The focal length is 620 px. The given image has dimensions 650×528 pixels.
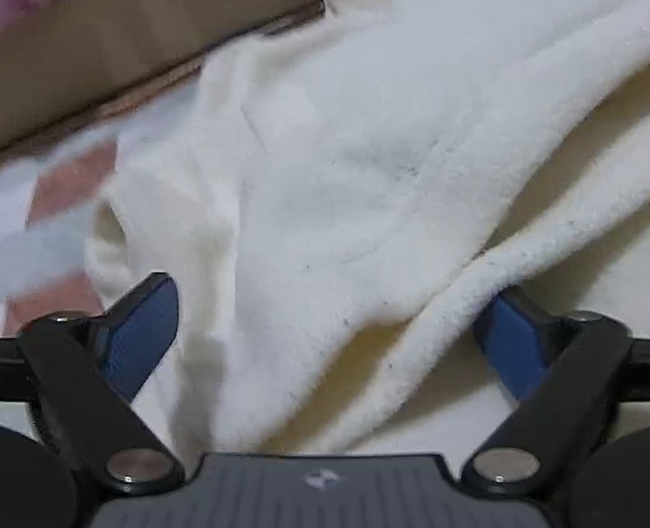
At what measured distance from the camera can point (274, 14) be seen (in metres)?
0.453

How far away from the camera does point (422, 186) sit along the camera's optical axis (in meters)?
0.160

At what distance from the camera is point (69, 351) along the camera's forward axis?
3.57 inches

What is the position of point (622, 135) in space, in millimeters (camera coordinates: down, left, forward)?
(-34, -85, 161)

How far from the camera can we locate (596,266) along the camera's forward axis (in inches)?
6.03

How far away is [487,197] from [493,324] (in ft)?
0.112

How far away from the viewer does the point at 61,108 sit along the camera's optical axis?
469mm

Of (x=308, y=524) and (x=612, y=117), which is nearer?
(x=308, y=524)

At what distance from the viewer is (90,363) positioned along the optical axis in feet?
0.287

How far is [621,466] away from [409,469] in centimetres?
2.4

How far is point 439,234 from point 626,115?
0.228 ft

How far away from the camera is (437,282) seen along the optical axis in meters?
0.150

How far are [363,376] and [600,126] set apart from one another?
0.096 metres

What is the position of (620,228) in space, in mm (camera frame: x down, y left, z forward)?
(-7, -79, 155)

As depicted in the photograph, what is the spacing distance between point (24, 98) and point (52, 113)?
0.088 ft

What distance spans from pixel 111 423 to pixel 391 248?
93 millimetres

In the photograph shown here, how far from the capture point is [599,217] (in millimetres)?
150

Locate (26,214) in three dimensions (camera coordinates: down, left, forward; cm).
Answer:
(-2.6, 19.8, 38.4)

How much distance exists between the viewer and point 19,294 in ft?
1.072
